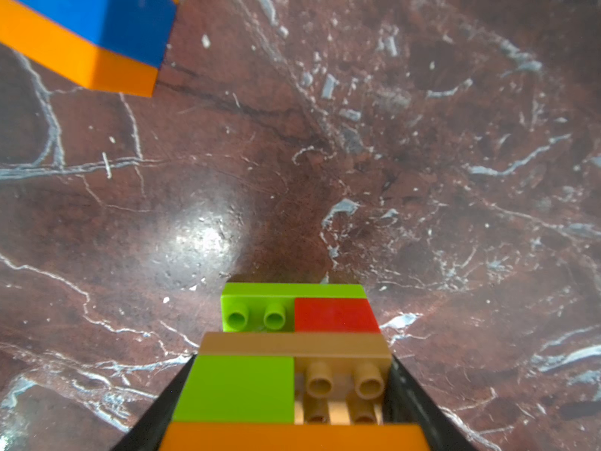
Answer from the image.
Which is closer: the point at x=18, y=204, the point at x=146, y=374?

The point at x=18, y=204, by the look of it.

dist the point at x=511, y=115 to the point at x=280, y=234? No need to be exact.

About 0.10 m.

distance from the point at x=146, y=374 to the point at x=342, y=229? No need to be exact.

That's roughly 0.13 m.

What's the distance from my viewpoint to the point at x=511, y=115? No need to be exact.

I'd say 0.10 m.

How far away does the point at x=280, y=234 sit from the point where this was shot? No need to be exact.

Close to 0.11 m.

